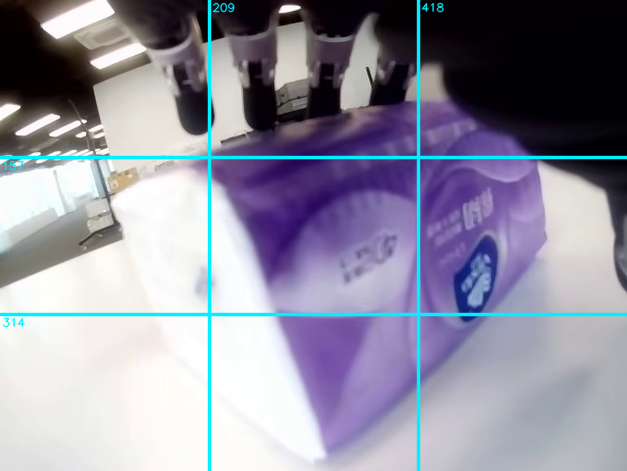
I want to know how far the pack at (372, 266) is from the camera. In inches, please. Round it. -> 3 inches
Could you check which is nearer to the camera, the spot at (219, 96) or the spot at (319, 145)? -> The spot at (319, 145)
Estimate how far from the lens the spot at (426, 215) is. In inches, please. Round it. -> 3 inches
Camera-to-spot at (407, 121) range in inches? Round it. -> 3 inches
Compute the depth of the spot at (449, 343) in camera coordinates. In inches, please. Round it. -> 4 inches
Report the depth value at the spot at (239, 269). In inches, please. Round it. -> 3 inches
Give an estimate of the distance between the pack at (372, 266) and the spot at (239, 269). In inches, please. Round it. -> 1 inch
